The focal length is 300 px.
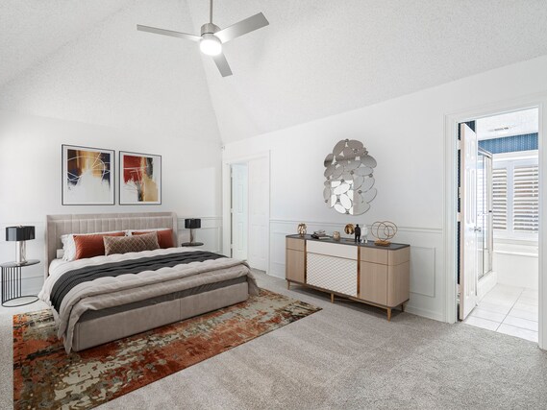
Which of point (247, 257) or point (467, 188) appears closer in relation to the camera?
point (467, 188)

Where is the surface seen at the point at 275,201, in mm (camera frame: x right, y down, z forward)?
(33, -73, 5396)

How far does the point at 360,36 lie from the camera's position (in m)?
3.28

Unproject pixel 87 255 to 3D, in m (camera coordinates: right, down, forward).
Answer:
(-2.57, 0.70, 4.02)

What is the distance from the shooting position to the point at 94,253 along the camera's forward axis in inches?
161

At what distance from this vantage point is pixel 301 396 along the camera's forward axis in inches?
80.7

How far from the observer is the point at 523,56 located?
9.30 feet

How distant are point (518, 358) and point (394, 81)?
3.08m

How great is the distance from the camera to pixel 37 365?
7.82 feet

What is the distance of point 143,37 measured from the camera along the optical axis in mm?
4058

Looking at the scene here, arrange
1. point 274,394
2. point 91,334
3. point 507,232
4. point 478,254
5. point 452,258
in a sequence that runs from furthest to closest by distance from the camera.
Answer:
point 507,232 > point 478,254 > point 452,258 > point 91,334 > point 274,394

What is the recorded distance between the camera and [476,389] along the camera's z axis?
215cm

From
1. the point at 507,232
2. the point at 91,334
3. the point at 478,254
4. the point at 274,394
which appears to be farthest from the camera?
the point at 507,232

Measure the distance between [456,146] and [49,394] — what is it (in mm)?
4308

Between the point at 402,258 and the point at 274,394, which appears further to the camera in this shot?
the point at 402,258

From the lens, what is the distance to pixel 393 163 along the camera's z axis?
3834 millimetres

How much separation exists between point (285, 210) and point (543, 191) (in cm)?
335

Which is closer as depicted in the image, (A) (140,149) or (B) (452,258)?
(B) (452,258)

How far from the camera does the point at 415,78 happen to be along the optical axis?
345cm

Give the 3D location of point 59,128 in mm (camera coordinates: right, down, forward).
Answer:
(-3277, -1177, 4459)

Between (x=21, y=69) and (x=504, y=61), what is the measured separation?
554cm

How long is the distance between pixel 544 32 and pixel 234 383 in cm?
392

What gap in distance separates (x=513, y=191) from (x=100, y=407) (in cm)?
635
